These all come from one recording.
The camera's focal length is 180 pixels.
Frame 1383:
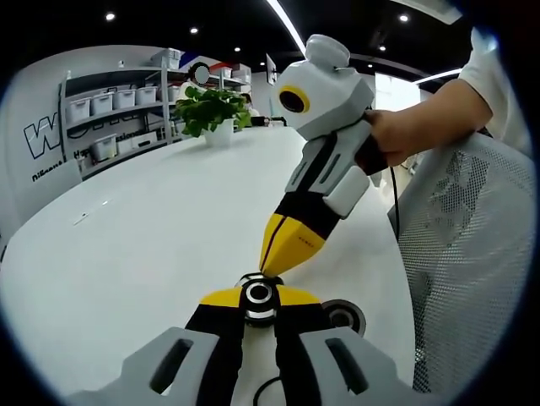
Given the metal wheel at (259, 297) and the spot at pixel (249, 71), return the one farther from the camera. spot at pixel (249, 71)
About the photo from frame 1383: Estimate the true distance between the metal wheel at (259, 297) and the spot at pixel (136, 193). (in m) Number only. 0.400
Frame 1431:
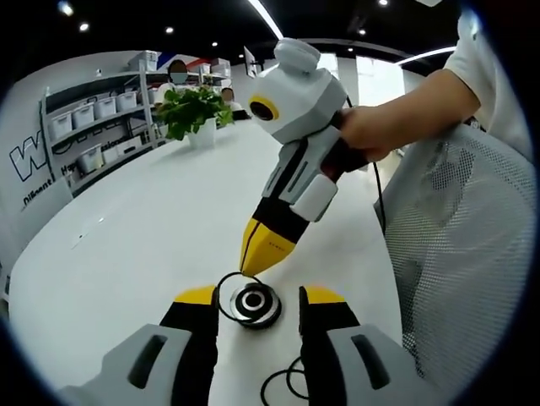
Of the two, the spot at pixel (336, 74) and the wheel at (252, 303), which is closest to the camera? wheel at (252, 303)
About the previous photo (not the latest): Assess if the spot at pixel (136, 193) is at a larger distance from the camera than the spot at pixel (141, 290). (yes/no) Yes
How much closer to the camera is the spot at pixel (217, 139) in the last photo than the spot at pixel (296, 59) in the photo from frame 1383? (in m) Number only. 3.013
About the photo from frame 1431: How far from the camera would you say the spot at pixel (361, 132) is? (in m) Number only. 0.133
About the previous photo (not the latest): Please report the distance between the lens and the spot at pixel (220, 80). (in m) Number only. 2.805
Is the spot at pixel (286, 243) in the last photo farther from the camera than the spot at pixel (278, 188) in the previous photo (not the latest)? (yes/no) No
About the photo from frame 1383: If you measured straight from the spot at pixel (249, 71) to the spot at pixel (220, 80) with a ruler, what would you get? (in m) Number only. 1.564
